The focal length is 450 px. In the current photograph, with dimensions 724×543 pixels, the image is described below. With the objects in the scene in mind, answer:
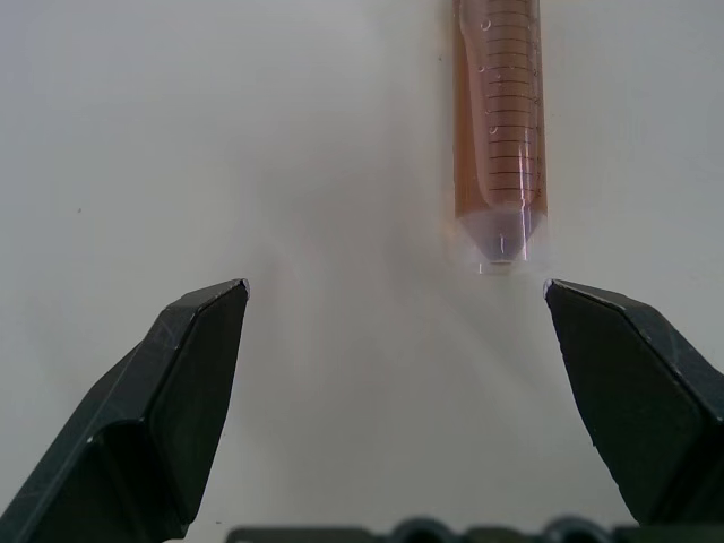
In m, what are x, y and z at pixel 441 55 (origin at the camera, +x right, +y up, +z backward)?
(0.029, 0.076, -0.157)

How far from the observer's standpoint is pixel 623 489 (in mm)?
74

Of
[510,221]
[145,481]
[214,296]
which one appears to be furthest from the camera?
[510,221]

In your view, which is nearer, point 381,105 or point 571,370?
point 571,370

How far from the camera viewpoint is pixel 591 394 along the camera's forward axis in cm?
8.4

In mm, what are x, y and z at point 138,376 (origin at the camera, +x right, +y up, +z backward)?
(-31, -15, -63)

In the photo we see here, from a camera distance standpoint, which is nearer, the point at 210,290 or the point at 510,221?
the point at 210,290

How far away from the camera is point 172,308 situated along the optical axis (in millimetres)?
76

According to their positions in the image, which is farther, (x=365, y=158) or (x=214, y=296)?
(x=365, y=158)

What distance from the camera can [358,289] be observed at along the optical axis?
0.479 feet

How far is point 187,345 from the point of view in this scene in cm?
6.9

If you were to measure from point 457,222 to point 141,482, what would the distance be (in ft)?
0.36

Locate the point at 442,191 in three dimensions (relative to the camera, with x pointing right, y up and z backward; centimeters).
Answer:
(2.8, 2.7, -15.1)

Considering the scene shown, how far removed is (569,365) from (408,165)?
0.09m

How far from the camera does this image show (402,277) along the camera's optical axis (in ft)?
0.48

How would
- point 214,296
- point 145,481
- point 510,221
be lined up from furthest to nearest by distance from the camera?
1. point 510,221
2. point 214,296
3. point 145,481

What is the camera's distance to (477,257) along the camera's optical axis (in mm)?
139

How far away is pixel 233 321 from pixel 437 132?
100 mm

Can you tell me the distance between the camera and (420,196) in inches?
5.95

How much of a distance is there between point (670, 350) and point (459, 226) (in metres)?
0.08

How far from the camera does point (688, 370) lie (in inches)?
2.50

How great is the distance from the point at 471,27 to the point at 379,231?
0.07 metres
